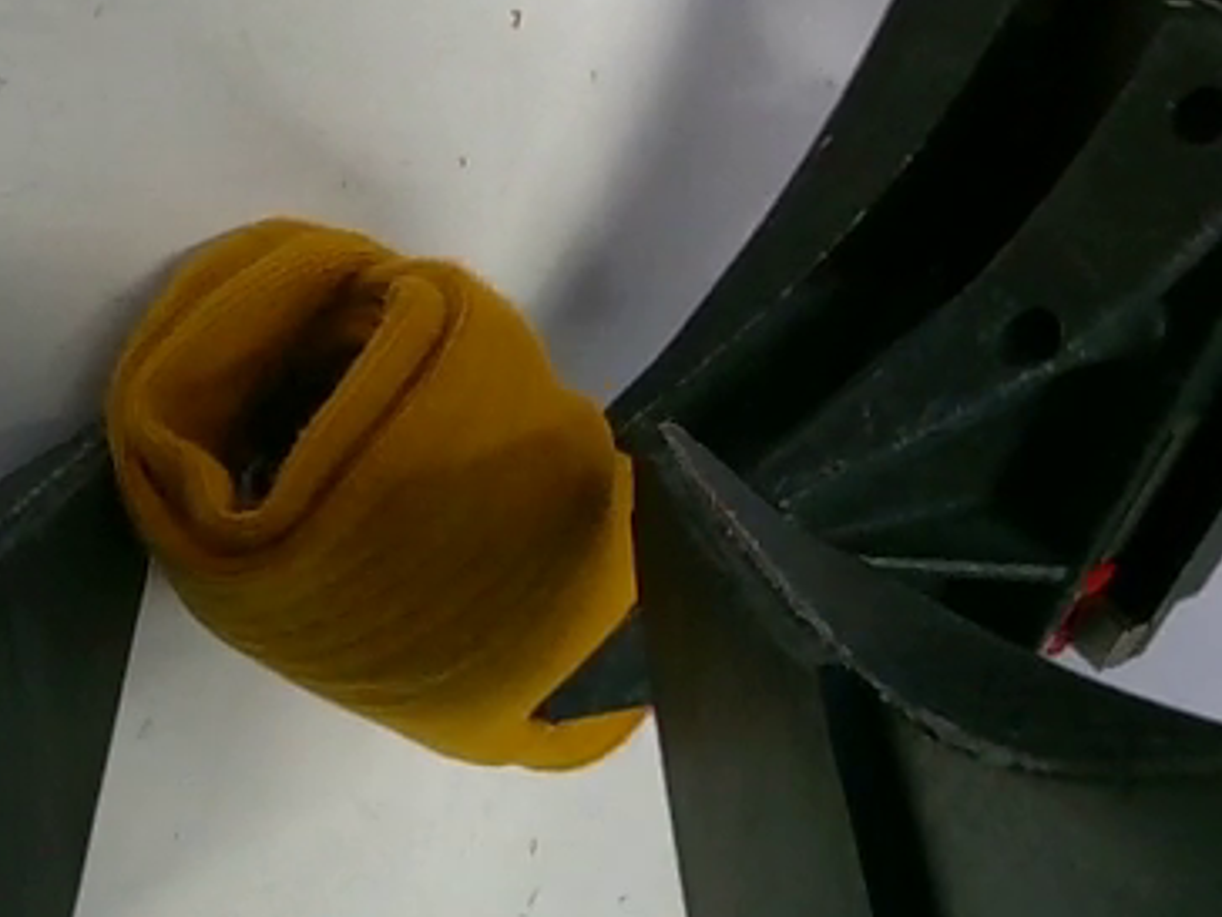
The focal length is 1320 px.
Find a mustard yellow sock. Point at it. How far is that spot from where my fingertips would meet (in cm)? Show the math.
Where the fingertips would meet: pixel (385, 447), depth ≈ 14.9 cm
Mustard yellow sock: pixel (364, 482), depth ≈ 14.0 cm
Ahead = object depth - fingertip depth = 14.0 - 14.9 = -0.9 cm
Right of the fingertips ≈ -0.2 cm
Down from the fingertips ≈ 0.3 cm
Total distance = √(ahead² + right² + down²) = √((-0.9)² + (-0.2)² + 0.3²) = 1.0 cm
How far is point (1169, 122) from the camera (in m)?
0.160
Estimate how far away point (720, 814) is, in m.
0.104
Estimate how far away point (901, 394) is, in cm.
16.9
